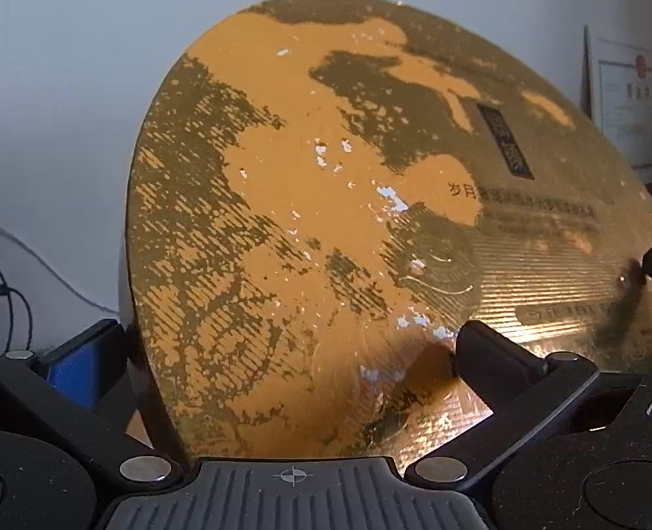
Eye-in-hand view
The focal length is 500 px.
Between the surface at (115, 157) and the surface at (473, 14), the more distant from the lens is the surface at (473, 14).
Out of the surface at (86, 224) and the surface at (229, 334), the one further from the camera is the surface at (86, 224).
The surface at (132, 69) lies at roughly 52.2 cm from the camera.
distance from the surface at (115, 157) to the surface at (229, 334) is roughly 51.0 cm
